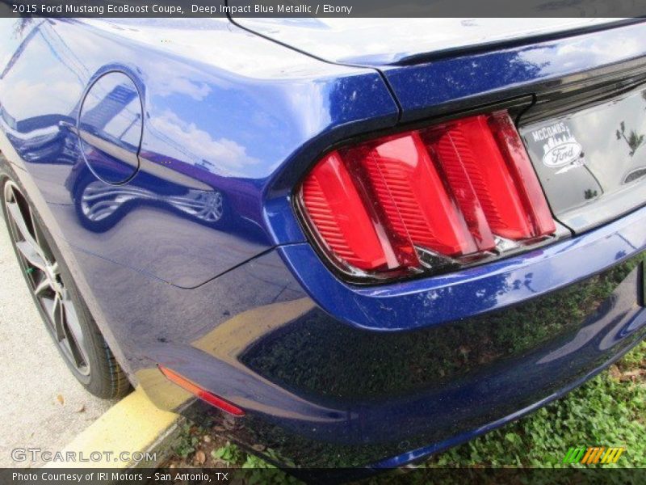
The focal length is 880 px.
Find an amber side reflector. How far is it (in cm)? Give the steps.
Pixel: (201, 392)
Opposite edges: (157, 366), (243, 415)
Size in pixels = √((243 - 157)² + (415 - 366)²) = 99 px
Actual size ≈ 16.1 cm
Depth = focal length × actual size / size in pixels = 880 × 16.1 / 99 = 143.1 cm
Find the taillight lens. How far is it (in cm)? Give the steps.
Pixel: (427, 199)
Opposite edges: (306, 216), (539, 184)
Size in pixels = √((539 - 306)² + (216 - 184)²) = 235 px
Actual size ≈ 33.4 cm
Depth = focal length × actual size / size in pixels = 880 × 33.4 / 235 = 125.1 cm
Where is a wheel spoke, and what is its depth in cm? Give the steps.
Pixel: (26, 235)
Opposite edges: (12, 191), (40, 268)
Size in pixels = √((40 - 12)² + (268 - 191)²) = 82 px
Actual size ≈ 19.0 cm
Depth = focal length × actual size / size in pixels = 880 × 19.0 / 82 = 203.9 cm
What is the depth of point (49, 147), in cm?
152.7
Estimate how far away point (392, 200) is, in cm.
124.0
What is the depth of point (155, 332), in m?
1.444
